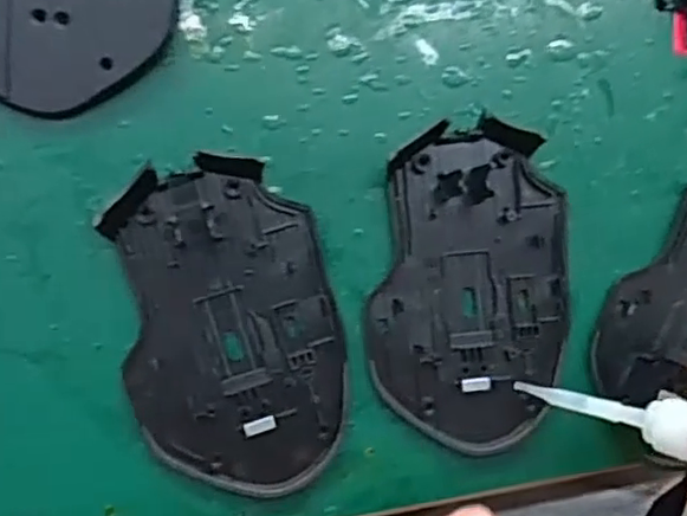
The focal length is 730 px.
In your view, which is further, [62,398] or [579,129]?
[579,129]

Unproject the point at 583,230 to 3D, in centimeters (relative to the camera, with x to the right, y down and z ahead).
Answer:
(9.0, -1.0, 27.4)

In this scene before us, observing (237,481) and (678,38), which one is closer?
(237,481)

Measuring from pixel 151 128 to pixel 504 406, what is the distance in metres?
0.159

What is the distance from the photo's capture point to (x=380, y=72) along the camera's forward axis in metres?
0.262

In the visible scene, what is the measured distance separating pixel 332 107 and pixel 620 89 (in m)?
0.109

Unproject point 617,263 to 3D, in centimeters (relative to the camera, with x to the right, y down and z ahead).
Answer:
(10.4, 0.2, 27.5)

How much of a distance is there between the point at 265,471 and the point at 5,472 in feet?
0.288

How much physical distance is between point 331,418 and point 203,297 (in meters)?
0.062

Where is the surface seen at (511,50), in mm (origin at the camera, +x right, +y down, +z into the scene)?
(61, -76, 269)

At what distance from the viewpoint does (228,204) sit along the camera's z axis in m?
0.251

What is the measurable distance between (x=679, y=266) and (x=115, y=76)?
0.215 m

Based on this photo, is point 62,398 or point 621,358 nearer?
point 62,398

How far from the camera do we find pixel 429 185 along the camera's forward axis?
26.3cm

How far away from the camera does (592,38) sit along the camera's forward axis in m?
0.273

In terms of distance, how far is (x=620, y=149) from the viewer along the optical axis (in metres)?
0.277

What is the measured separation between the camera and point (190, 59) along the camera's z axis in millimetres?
249

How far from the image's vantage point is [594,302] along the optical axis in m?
0.273

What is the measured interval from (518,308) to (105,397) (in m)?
0.150

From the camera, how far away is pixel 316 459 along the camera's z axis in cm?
25.5

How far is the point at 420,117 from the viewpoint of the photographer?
0.264m
